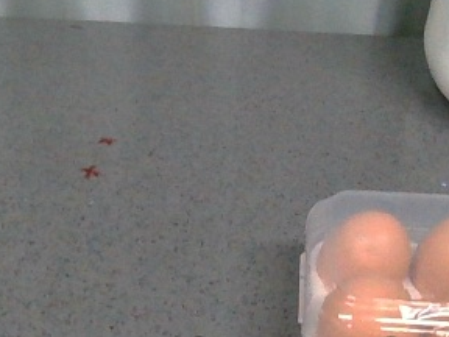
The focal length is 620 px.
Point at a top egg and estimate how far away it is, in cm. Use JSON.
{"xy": [371, 244], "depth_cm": 27.7}
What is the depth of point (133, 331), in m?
0.303
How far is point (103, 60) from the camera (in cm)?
61.1
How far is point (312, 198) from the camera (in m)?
0.408
